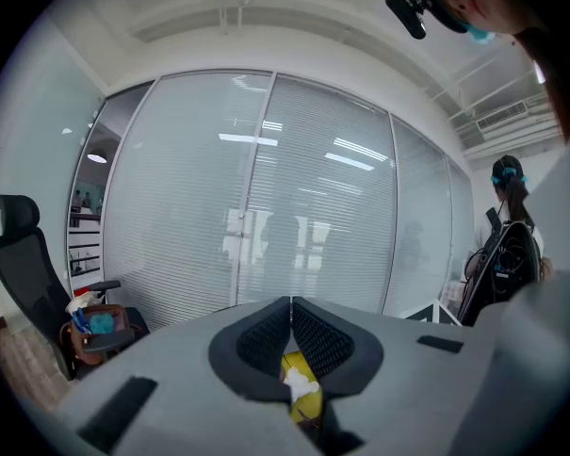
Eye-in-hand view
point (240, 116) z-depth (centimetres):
77
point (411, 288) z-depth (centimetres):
93
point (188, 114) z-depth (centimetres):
71
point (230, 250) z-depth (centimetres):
75
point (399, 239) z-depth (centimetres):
91
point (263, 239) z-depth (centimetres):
78
